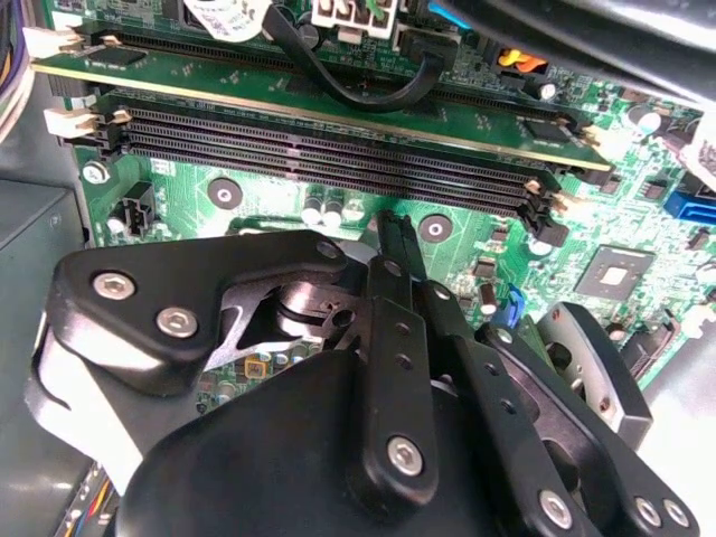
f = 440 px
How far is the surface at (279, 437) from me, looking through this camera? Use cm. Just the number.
6.5
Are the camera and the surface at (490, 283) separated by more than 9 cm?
yes
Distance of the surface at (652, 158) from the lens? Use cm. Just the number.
14.1
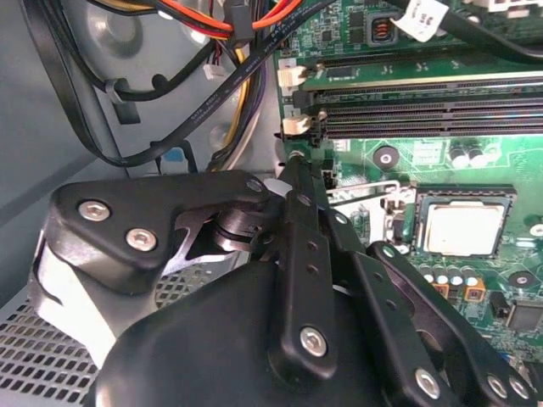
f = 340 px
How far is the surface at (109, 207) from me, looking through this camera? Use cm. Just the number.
7.4
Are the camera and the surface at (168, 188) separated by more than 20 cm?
no
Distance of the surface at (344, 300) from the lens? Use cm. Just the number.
8.9
